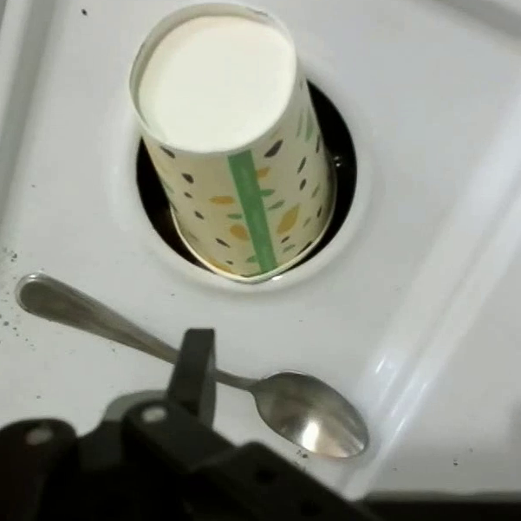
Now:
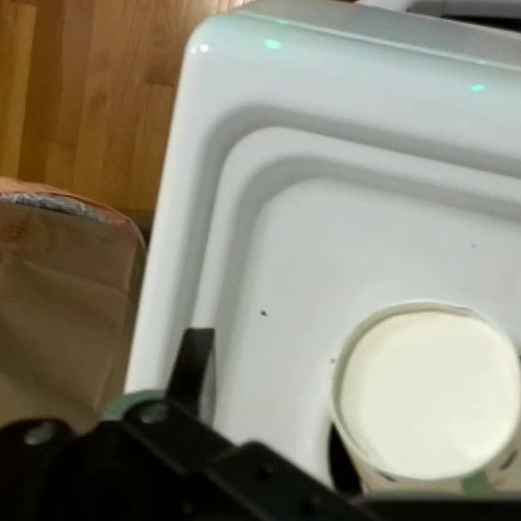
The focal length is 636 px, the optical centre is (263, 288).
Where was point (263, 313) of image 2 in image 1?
[82, 12]
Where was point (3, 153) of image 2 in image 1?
out of view
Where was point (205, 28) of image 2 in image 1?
out of view
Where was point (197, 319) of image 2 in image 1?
[11, 3]
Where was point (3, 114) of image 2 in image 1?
out of view
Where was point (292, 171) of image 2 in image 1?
out of view
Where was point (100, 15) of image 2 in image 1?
out of view
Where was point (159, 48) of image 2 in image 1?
out of view
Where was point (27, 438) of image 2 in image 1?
on the gripper
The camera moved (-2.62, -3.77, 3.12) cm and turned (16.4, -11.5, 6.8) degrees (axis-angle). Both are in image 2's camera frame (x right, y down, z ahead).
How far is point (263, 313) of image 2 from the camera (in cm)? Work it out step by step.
Match in image 1: (82, 12)
Lens distortion: small
Corrected for the turn = (82, 12) rotated by (-16.4, 11.5, -6.8) degrees = (205, 229)
Shift in y = 229 - 313 = -84 px
Pixels from centre = 229 - 288 = -59 px
Depth = (focal length * move down - pixels from centre * move ahead) / shift = (636 * (-3.77) - (-59) * 3.12) / (-84) = (-2397.72 - (-184.08)) / (-84) = -2213.64 / (-84) = 26.4 cm
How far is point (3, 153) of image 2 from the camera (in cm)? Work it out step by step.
Match in image 1: out of view, so can't triangulate
Estimated depth ≈ 125.3 cm
